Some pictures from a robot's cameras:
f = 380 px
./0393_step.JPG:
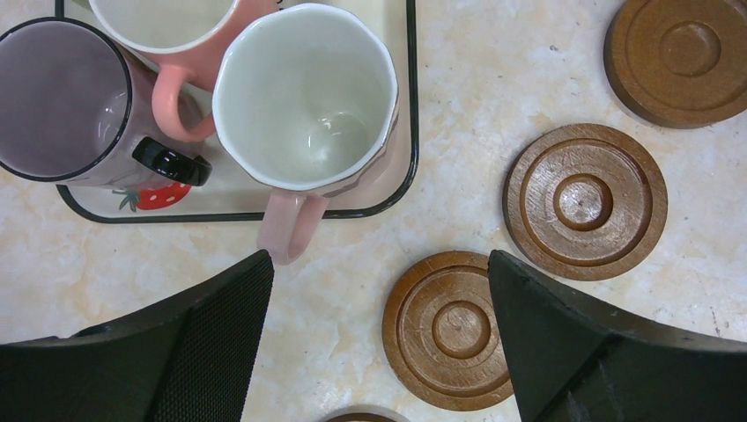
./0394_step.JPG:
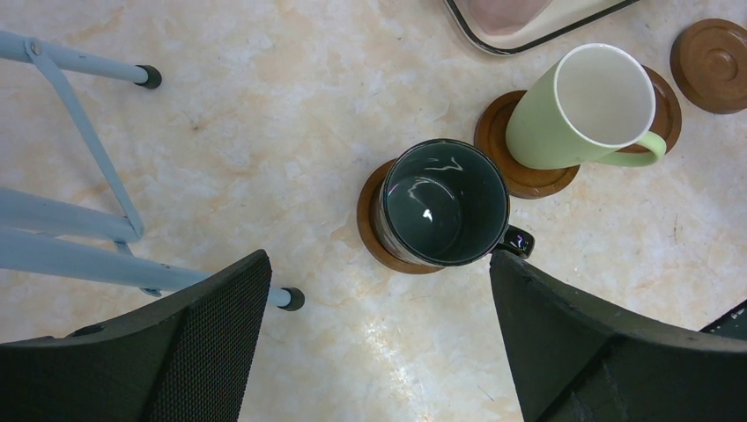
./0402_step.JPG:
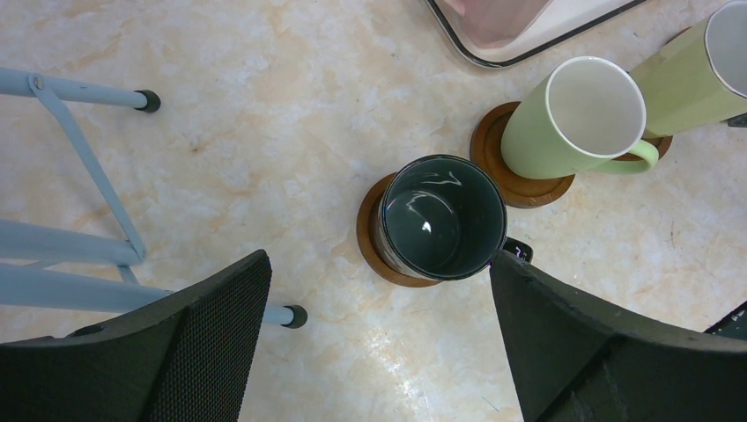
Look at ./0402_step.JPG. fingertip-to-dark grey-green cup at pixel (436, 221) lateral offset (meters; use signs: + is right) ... 0.053
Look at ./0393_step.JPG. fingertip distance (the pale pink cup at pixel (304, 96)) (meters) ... 0.131
